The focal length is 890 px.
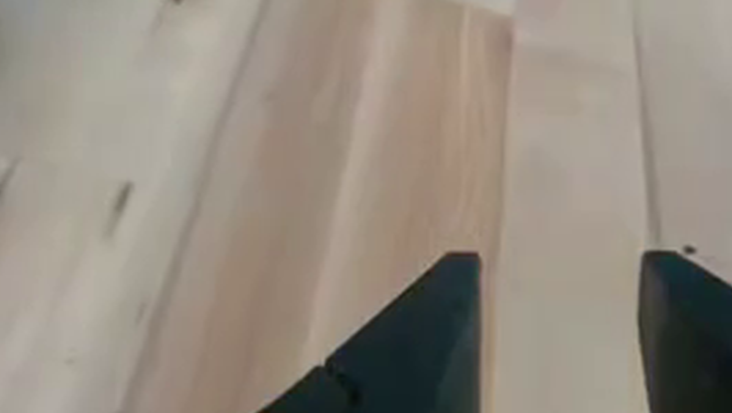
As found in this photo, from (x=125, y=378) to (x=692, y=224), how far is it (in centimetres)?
15.8

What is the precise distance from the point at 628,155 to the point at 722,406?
197 millimetres

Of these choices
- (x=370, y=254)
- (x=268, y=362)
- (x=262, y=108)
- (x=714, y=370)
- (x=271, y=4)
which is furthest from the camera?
(x=271, y=4)

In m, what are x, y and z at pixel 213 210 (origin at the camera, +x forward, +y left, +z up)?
(0.228, 0.037, -0.001)

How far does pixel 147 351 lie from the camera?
0.668 ft

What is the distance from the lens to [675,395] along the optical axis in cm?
9.0

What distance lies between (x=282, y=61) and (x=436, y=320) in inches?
7.36

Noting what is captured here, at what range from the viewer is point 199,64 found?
0.255 metres

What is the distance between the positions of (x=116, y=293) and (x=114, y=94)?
6.0cm

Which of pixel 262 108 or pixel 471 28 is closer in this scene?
pixel 262 108

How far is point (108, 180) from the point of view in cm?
22.8

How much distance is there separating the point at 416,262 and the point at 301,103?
0.193ft

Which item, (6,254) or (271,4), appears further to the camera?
(271,4)

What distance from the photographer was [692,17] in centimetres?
31.4

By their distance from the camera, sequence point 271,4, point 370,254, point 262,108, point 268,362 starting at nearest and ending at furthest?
1. point 268,362
2. point 370,254
3. point 262,108
4. point 271,4

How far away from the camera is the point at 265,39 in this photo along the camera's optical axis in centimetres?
26.6

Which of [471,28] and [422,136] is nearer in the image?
[422,136]

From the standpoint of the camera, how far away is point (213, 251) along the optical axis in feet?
0.725

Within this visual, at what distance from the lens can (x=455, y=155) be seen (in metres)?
0.253

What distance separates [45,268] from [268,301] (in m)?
0.049

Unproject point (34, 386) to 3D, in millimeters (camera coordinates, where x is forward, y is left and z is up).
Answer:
(195, 67, -36)

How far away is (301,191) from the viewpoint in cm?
23.6

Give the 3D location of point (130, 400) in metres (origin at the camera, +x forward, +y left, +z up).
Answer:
(0.196, 0.048, -0.040)
